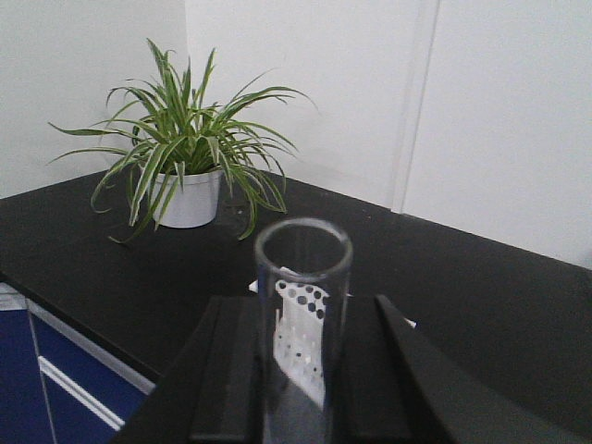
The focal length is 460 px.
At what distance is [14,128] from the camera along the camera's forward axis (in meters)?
1.049

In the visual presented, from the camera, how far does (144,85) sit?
131.9 centimetres

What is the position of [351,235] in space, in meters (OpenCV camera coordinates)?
(0.124, 0.062, 1.033)

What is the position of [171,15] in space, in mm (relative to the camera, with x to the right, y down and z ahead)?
(-362, -560, 1337)

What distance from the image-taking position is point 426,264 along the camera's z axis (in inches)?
37.03

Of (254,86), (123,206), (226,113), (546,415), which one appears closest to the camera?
(546,415)

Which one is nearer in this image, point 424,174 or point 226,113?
point 226,113

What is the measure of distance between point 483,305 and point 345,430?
32.36 inches

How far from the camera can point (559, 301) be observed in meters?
0.855

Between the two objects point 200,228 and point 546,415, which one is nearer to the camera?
point 546,415

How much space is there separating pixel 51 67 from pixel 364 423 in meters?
1.220

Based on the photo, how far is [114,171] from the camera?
97.4 cm

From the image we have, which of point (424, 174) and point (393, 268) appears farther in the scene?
point (424, 174)

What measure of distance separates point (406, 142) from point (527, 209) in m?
0.306

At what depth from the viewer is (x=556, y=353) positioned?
0.718 meters

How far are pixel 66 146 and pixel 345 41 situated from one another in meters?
0.749

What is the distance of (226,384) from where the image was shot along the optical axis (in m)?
0.083

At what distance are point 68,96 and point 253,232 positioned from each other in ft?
1.929

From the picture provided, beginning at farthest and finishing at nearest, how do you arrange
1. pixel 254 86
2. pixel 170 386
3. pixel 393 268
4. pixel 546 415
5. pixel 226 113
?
pixel 254 86 → pixel 226 113 → pixel 393 268 → pixel 546 415 → pixel 170 386

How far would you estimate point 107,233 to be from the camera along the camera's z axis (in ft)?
3.149

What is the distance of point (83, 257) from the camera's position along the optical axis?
2.854 ft

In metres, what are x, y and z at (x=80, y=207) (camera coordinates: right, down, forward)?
(-0.499, -0.001, 1.063)

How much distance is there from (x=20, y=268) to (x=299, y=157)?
737mm
